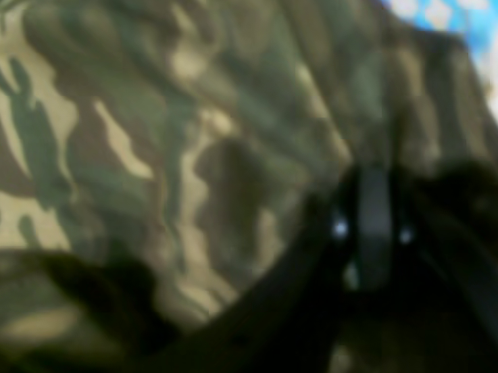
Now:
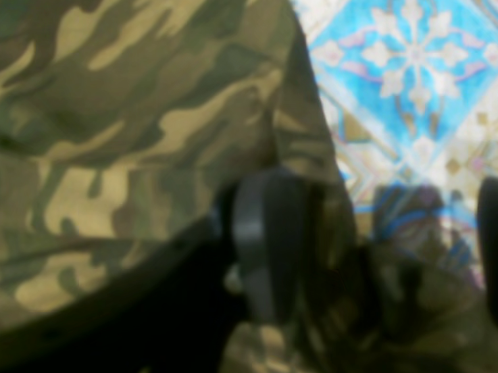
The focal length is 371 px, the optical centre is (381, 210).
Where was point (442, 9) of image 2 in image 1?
out of view
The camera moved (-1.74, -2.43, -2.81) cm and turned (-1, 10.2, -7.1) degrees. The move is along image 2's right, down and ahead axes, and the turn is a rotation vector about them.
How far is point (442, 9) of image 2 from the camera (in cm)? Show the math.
Match in image 1: out of view, so can't triangulate
Depth ≈ 19.4 cm
